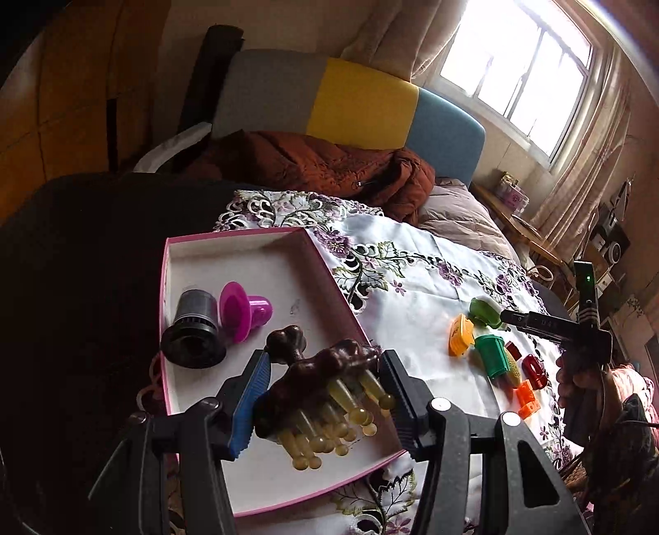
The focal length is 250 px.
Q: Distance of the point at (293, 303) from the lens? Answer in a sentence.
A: From the lens, the point at (293, 303) is about 11.4 inches away.
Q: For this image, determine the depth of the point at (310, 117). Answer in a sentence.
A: As far as I can tell, the point at (310, 117) is 30.8 inches from the camera.
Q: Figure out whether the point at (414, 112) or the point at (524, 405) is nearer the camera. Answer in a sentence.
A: Looking at the point at (524, 405) and the point at (414, 112), what sits nearer the lens is the point at (524, 405).
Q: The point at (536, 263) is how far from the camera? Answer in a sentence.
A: The point at (536, 263) sits 41.8 inches from the camera.
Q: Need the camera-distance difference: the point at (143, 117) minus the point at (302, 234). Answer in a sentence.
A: Along the viewing axis, the point at (143, 117) lies beyond the point at (302, 234) by 18.2 inches.
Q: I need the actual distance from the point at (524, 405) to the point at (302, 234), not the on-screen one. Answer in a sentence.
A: The distance from the point at (524, 405) to the point at (302, 234) is 16.7 inches.
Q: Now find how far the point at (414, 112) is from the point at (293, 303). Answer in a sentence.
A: The actual distance between the point at (293, 303) and the point at (414, 112) is close to 37.0 inches.
